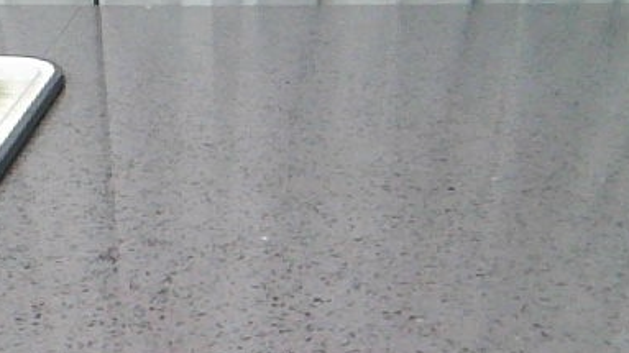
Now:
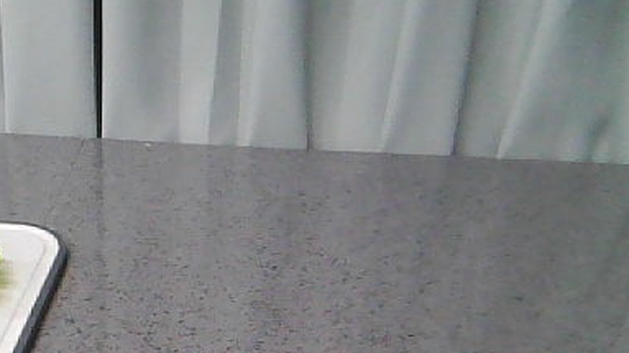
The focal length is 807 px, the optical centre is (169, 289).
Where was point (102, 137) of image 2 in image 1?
[100, 4]
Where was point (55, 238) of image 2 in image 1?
[50, 65]
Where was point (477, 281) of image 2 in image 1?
[507, 85]
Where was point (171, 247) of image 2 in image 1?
[176, 73]
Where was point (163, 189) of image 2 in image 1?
[165, 36]
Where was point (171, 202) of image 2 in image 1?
[174, 44]
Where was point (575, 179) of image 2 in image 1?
[604, 17]
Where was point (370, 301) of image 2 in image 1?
[392, 102]
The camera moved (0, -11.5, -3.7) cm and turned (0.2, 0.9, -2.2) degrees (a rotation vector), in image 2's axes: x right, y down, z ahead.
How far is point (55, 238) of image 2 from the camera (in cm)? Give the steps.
In image 1: (50, 65)
Lens distortion: small
Corrected for the turn = (50, 65) rotated by (-0.2, -0.9, 2.2) degrees = (46, 63)
Shift in y = 63 - 238 = -175 px
Pixels from centre = 63 - 289 = -226 px
Depth = (focal length * move down - pixels from centre * move ahead) / shift = (807 * (-11.5) - (-226) * (-3.7)) / (-175) = (-9280.5 - 836.2) / (-175) = -10116.7 / (-175) = 57.8 cm
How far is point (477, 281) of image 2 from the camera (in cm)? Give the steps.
In image 1: (507, 85)
Lens distortion: small
Corrected for the turn = (507, 85) rotated by (-0.2, -0.9, 2.2) degrees = (499, 102)
Shift in y = 102 - 281 = -179 px
Pixels from centre = 102 - 289 = -187 px
Depth = (focal length * move down - pixels from centre * move ahead) / shift = (807 * (-11.5) - (-187) * (-3.7)) / (-179) = (-9280.5 - 691.9) / (-179) = -9972.4 / (-179) = 55.7 cm
